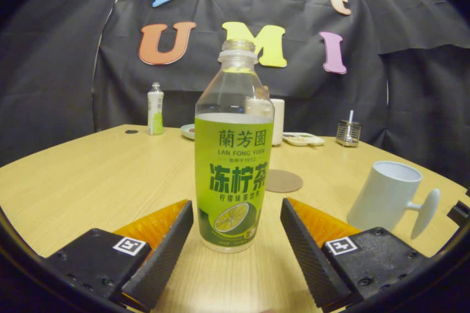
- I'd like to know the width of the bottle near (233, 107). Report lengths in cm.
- 5.4 cm
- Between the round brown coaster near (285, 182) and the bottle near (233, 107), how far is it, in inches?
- 9.7 in
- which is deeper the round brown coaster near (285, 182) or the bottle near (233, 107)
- the round brown coaster
